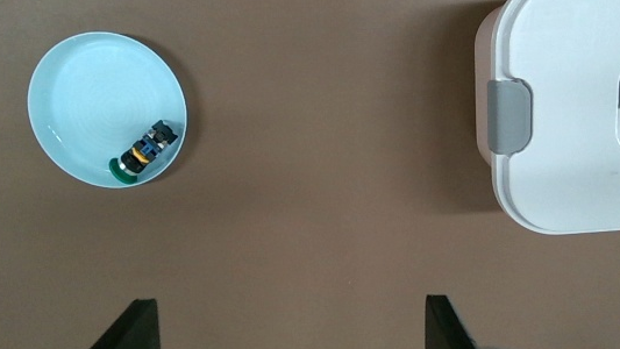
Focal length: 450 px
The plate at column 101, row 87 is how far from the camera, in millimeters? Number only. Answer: 535
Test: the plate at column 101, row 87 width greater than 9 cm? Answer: yes
